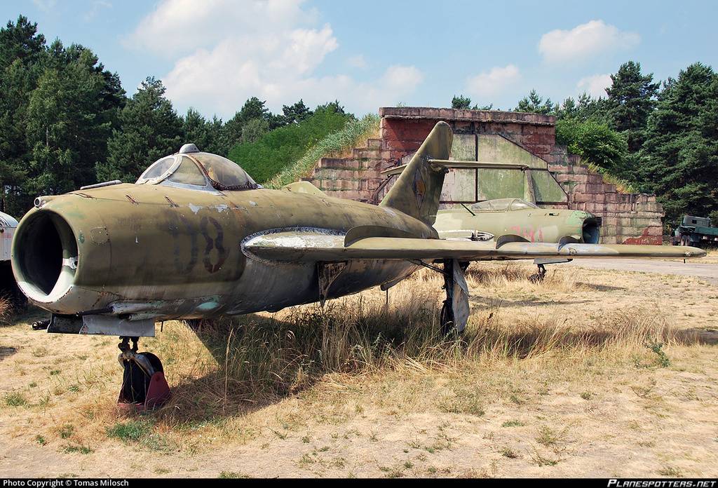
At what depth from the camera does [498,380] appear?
21.5 ft

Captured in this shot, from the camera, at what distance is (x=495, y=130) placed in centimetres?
2677

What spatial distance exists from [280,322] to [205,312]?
367 centimetres

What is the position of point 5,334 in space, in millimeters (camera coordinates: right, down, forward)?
(-6403, 1631, 9938)

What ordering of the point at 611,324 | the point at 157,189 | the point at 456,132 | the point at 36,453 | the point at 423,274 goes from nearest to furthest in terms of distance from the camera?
1. the point at 36,453
2. the point at 157,189
3. the point at 611,324
4. the point at 423,274
5. the point at 456,132

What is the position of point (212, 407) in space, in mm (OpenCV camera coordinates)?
(-1523, 1698, 5719)

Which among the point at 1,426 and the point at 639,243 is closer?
the point at 1,426

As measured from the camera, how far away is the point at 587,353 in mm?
7672

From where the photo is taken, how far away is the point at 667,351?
7.84 meters

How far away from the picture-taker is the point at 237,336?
8414 millimetres

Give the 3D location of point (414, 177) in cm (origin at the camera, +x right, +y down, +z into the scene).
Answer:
(107, -130, 1070)

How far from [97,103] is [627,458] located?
5841 cm

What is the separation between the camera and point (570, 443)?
4.66 meters

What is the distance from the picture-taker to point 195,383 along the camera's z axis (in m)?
6.43

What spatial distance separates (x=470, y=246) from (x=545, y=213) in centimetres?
892

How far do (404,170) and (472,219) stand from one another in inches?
291

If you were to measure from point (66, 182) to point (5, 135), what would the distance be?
18.0 feet

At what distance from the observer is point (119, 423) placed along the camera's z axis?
5297 millimetres

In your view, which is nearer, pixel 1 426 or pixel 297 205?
pixel 1 426

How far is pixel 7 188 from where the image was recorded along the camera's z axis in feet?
137

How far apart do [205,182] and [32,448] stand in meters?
3.08

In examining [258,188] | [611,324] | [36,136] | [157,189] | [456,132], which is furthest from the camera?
[36,136]

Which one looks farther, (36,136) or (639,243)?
(36,136)
